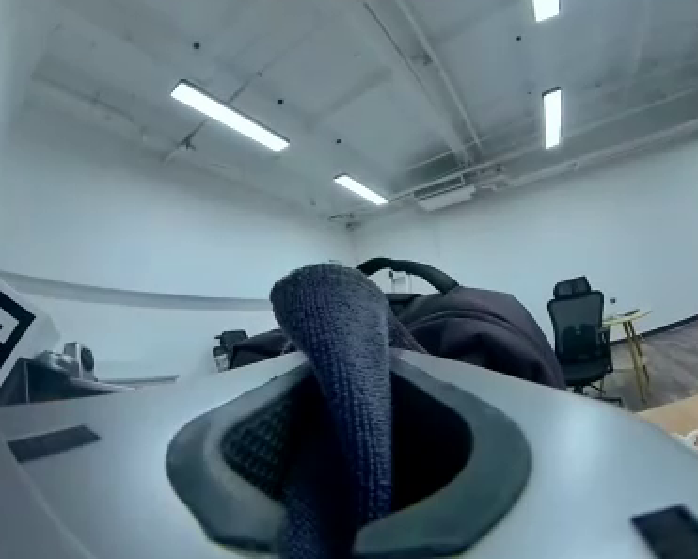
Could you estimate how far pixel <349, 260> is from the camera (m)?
approximately 5.85 m
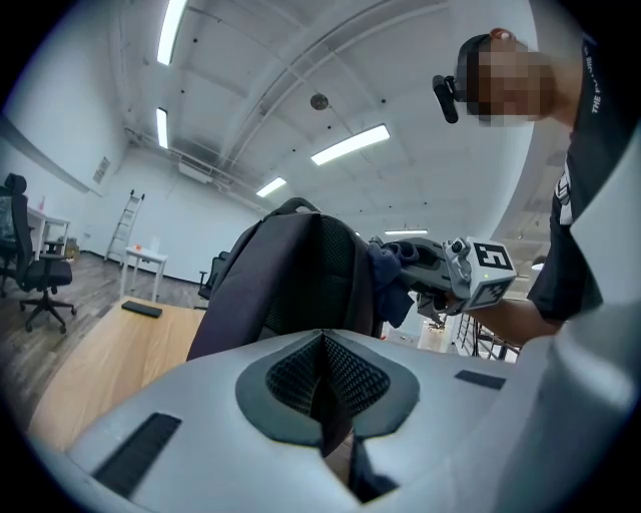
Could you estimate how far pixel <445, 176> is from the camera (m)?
approximately 2.66 m
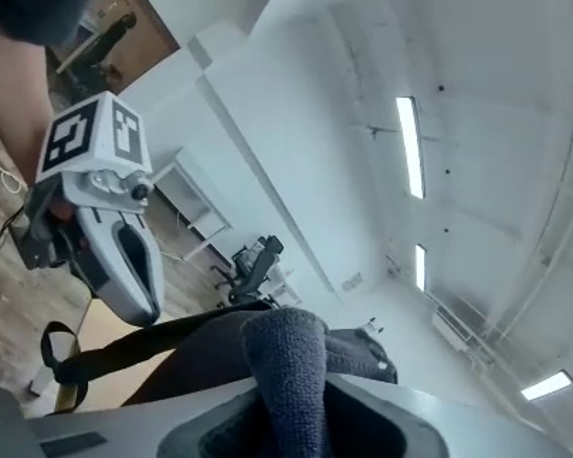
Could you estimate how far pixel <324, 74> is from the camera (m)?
approximately 2.85 m
